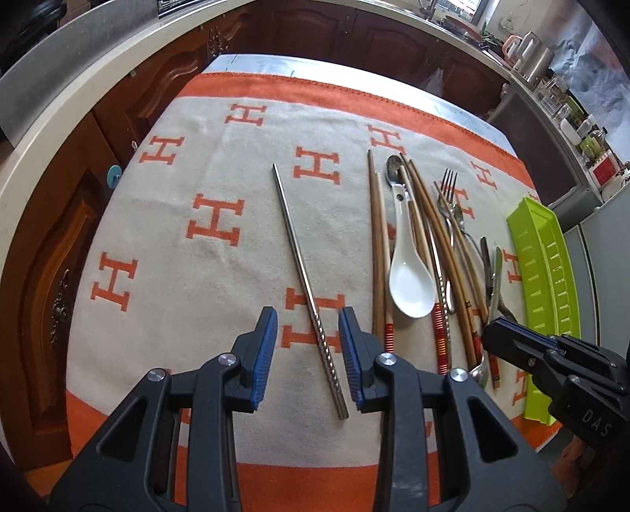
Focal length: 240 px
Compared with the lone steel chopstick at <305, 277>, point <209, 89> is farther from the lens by 3.4 inches.
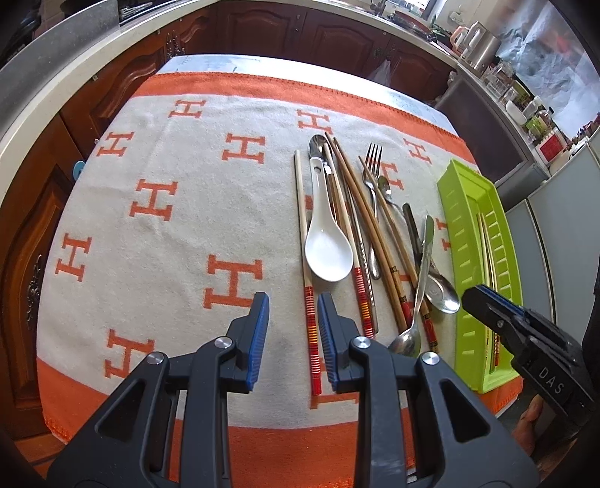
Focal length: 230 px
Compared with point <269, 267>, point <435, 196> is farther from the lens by 3.5 inches.
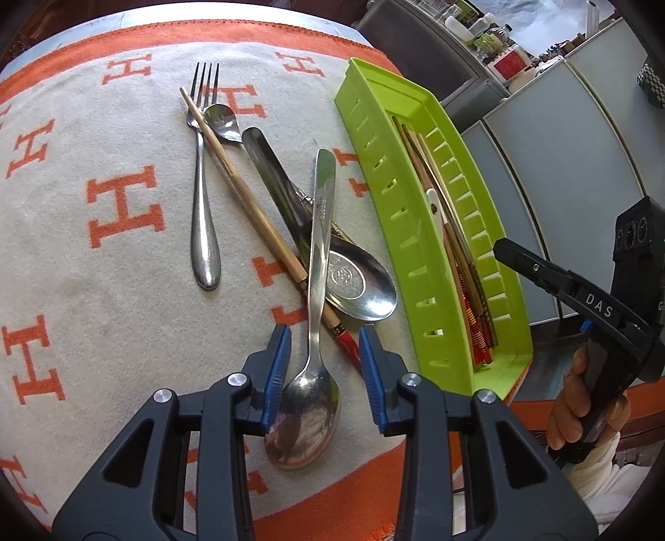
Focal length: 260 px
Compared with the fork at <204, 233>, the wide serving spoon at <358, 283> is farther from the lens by 1.1 inches.
